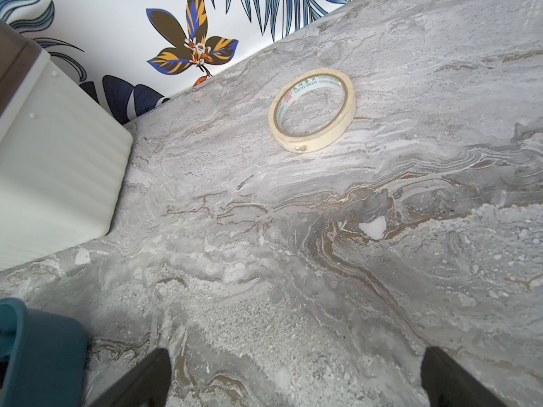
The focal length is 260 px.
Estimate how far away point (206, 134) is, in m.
0.346
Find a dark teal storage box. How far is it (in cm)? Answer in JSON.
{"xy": [41, 339], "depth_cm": 22.0}
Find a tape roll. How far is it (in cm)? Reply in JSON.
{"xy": [320, 78], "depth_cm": 29.9}
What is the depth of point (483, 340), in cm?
15.7
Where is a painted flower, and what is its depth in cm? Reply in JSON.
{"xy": [196, 51], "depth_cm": 40.7}
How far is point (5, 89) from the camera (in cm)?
24.8
